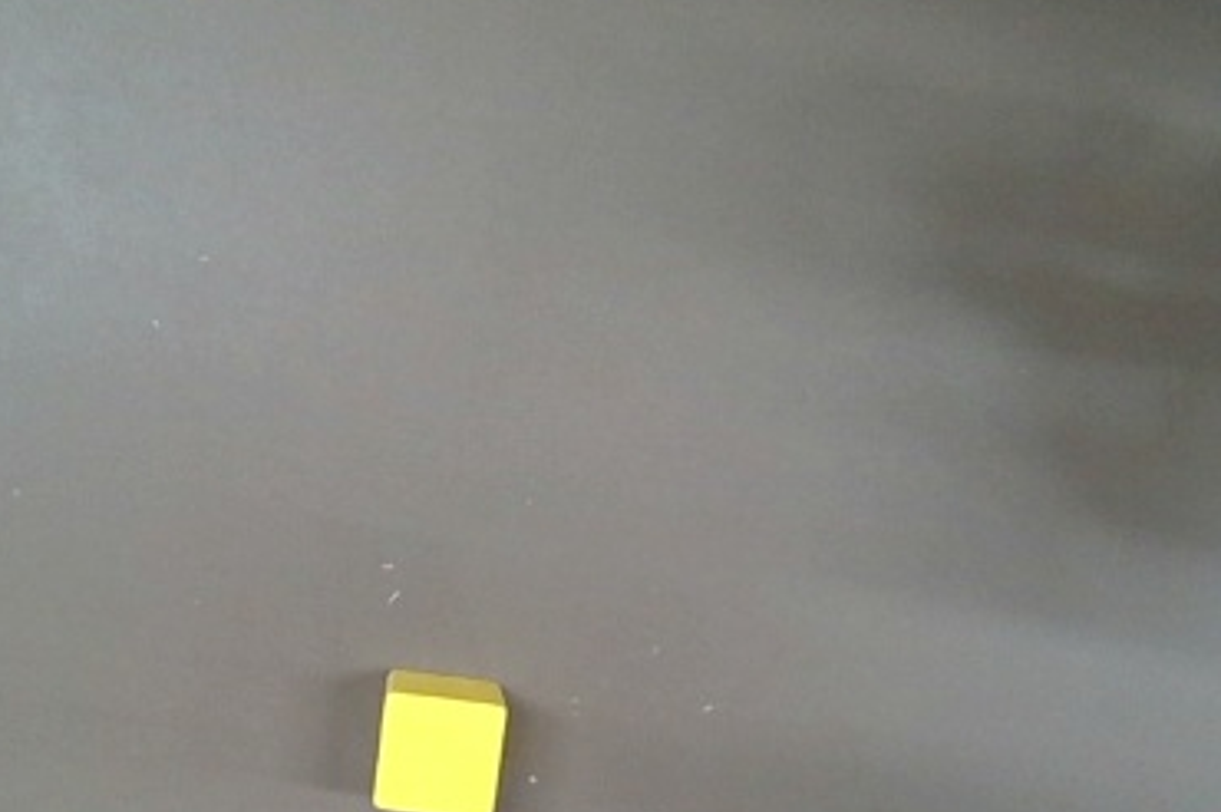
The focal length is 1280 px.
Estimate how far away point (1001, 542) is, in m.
0.56
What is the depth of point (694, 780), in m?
0.57
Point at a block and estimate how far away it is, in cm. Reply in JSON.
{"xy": [440, 744], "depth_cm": 52.6}
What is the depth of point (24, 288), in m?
0.55
